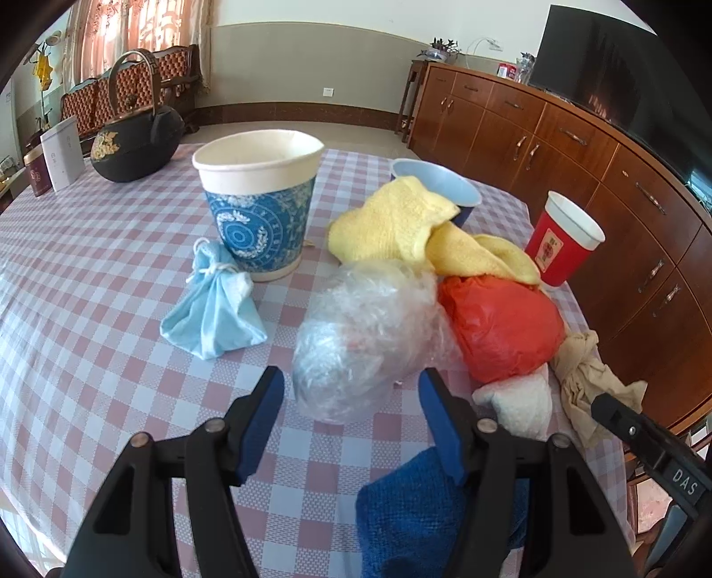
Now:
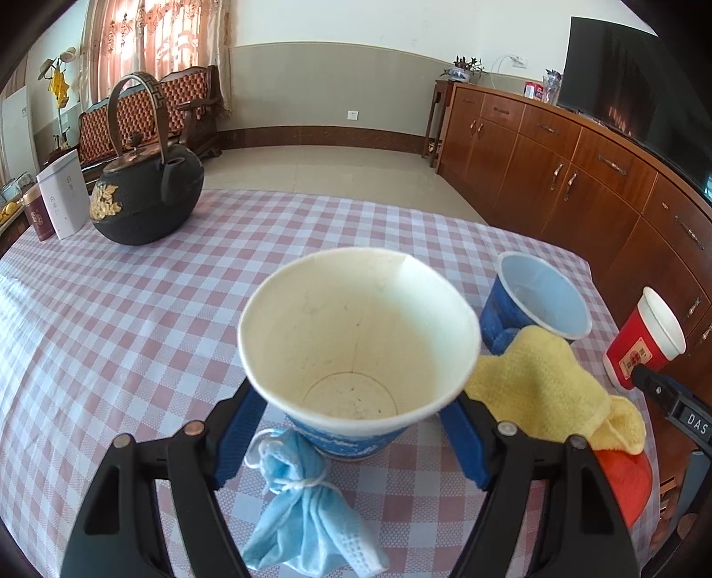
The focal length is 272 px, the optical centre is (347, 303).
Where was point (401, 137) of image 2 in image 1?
[374, 113]
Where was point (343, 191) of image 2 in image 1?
hidden
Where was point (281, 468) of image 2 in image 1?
[206, 260]
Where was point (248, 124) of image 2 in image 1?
[226, 100]
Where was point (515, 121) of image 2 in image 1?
[483, 97]
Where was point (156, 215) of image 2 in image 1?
[145, 154]
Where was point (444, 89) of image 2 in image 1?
[419, 69]
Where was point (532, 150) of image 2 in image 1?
[497, 124]
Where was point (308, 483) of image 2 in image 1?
[219, 266]
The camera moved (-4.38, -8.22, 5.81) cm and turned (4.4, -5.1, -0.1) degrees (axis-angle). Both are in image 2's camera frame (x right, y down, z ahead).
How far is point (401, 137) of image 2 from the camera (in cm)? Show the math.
Match in image 1: (374, 113)
Lens distortion: too large to triangulate
Depth ~ 212.2 cm
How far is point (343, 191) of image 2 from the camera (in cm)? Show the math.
Match in image 1: hidden, so can't triangulate
Depth ~ 147.4 cm
